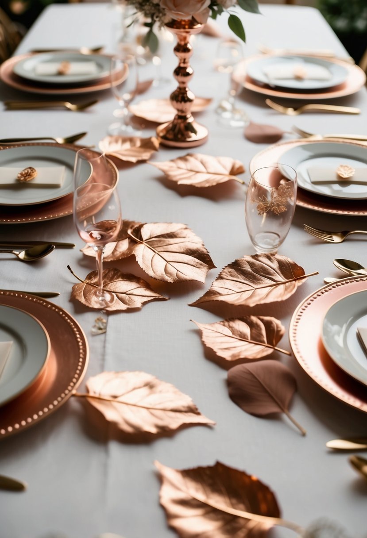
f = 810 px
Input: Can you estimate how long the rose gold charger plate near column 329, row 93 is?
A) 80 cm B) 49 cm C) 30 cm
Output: C
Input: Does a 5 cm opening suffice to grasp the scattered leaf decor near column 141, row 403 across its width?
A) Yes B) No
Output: B
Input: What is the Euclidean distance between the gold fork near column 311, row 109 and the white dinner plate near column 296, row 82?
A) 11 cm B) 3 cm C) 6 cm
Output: A
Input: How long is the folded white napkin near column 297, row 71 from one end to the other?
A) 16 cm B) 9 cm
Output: A
